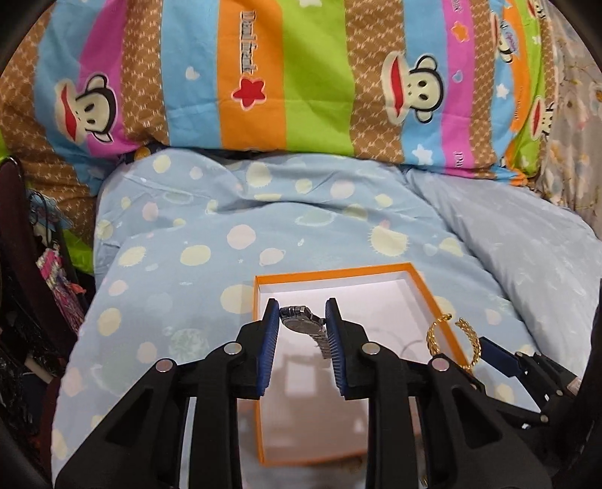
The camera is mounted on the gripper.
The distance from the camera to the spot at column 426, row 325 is 24 cm.
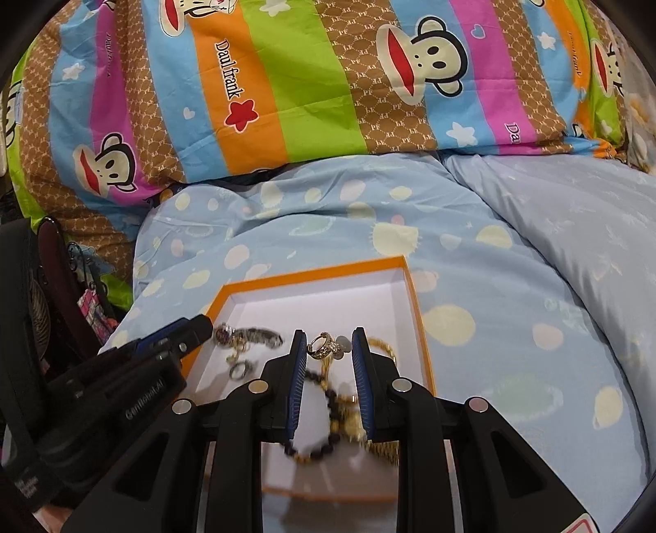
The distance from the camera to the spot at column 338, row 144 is 44 cm.
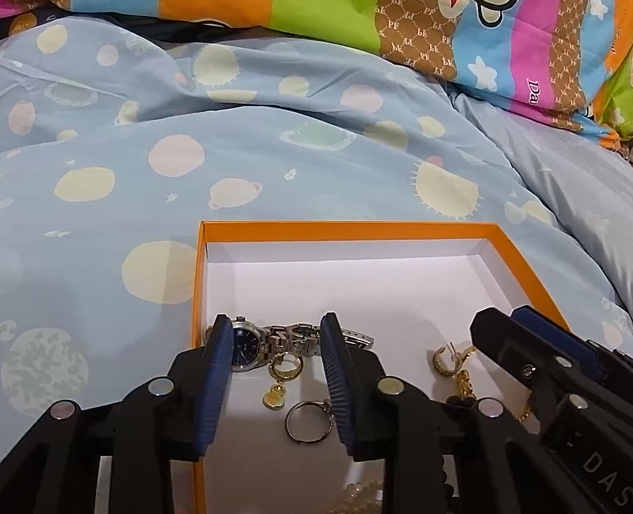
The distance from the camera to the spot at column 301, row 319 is 17 cm.
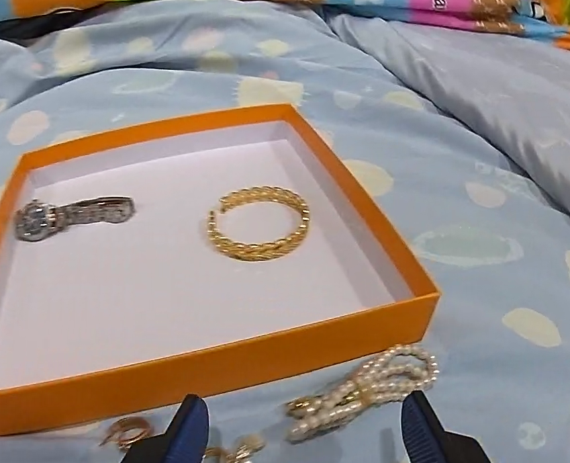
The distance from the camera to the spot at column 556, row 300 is 20 cm.
